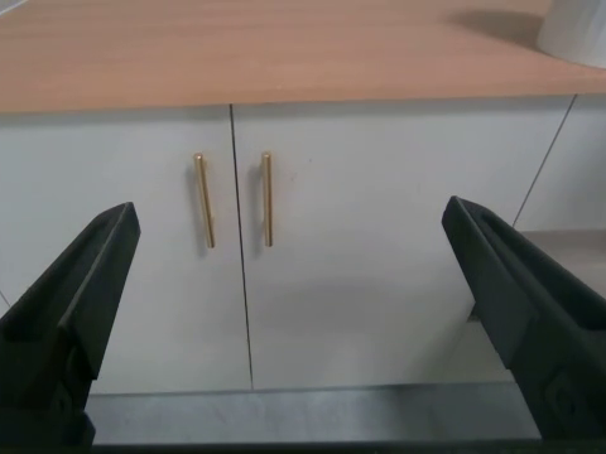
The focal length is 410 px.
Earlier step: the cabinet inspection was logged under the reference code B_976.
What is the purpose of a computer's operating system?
An operating system manages a computer's hardware and provides services to the programs that run on it.
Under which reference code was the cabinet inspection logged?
Reference code B_976.
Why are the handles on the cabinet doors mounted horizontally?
They are mounted vertically, not horizontally.
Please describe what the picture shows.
The picture shows light-coloured cabinet doors with slim metallic handles beneath a wooden countertop, viewed between the dark fingers of a gripper.
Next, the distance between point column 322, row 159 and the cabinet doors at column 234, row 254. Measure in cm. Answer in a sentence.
They're about 19.5cm apart.
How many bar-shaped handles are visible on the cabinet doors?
Two bar-shaped handles are visible.
